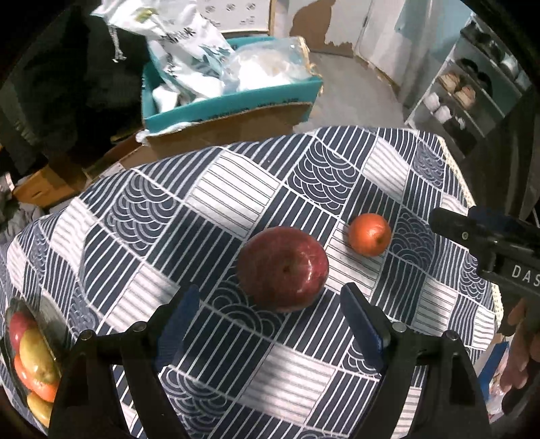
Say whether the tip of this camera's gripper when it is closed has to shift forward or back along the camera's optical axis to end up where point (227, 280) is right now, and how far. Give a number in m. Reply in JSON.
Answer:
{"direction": "forward", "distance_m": 0.058}

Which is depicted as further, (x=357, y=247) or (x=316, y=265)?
(x=357, y=247)

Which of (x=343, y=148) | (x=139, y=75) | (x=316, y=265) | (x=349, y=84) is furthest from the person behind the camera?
(x=349, y=84)

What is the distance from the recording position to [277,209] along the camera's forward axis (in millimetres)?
216

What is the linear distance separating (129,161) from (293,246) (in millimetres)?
562

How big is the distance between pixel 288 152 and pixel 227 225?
10.3 centimetres

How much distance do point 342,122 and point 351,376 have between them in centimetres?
95.7

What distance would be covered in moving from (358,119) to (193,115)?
85.7cm

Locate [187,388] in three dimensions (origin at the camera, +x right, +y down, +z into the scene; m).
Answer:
(-0.077, 0.152, 0.140)

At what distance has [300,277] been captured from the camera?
142mm

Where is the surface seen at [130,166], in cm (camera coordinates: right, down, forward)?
(-39.0, -17.4, 47.5)

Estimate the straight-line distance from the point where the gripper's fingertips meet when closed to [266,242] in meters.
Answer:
0.03

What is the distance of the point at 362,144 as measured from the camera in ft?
0.79

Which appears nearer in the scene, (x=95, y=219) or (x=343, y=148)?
(x=95, y=219)

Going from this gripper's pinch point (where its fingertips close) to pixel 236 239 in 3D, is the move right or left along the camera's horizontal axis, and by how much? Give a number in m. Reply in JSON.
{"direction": "left", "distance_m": 0.032}

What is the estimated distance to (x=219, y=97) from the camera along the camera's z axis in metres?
0.29

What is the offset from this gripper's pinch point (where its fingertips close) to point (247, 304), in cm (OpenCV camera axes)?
(-1.9, 3.7, 5.4)

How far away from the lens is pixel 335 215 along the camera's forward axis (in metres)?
0.22

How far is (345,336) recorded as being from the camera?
181mm

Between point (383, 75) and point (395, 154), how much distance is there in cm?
149.7

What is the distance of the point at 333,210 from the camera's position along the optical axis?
0.734ft

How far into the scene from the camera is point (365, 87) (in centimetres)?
98.7

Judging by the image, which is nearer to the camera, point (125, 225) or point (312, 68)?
point (125, 225)

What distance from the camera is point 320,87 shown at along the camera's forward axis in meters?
0.34

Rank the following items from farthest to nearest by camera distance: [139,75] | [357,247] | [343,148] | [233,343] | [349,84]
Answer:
[349,84] > [139,75] > [343,148] > [357,247] > [233,343]

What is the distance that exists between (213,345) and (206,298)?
0.150 feet

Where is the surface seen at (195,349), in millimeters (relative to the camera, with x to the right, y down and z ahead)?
(-67, 112, 159)
